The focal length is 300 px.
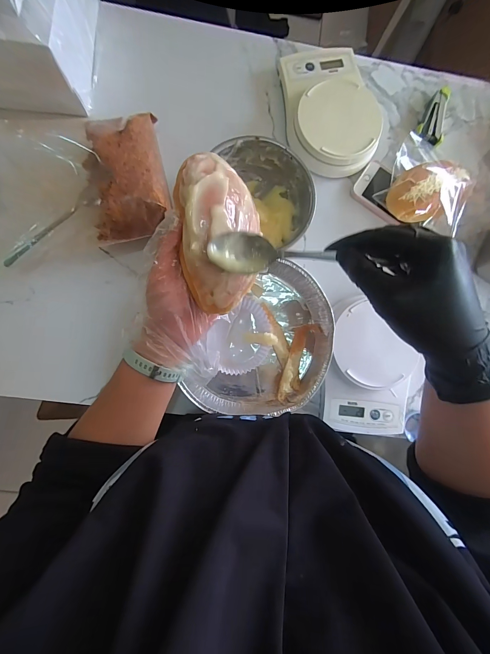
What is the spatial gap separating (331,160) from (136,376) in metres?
0.400

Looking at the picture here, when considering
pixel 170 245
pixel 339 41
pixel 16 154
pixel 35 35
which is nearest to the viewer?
pixel 170 245

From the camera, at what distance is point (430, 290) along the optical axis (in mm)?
200

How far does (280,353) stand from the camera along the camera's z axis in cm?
42.5

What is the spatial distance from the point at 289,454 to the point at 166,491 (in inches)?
3.07

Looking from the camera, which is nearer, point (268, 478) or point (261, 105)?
point (268, 478)

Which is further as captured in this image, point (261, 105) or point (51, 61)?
point (261, 105)

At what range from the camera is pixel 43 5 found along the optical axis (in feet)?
1.057

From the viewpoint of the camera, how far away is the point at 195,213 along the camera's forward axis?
0.806ft

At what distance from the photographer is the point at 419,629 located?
125 mm

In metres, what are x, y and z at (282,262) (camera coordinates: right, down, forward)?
(0.051, -0.089, 0.409)

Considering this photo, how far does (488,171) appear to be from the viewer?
19.39 inches

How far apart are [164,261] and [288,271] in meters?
0.213

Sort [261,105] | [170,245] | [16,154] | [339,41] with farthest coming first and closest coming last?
[339,41]
[261,105]
[16,154]
[170,245]

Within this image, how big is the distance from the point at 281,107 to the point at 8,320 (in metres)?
0.510

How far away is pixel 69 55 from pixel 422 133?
0.507 m

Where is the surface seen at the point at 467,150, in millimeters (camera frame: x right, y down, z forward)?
(363, -288, 487)

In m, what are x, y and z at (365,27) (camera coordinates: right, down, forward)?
(0.551, -1.370, 1.368)

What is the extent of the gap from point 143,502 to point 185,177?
0.239m

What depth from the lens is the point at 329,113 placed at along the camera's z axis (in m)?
0.432

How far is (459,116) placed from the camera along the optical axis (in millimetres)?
483

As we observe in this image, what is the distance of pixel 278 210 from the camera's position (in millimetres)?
433
